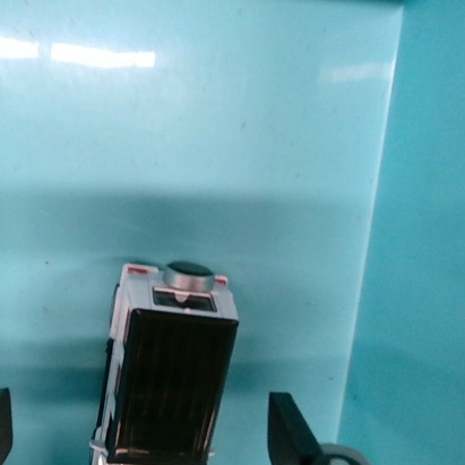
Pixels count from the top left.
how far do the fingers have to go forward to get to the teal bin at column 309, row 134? Approx. 0.060 m
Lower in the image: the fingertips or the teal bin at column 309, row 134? The fingertips
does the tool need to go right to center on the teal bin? Yep
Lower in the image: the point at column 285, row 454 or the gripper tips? The point at column 285, row 454
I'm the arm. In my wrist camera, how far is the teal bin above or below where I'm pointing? 0.107 m up
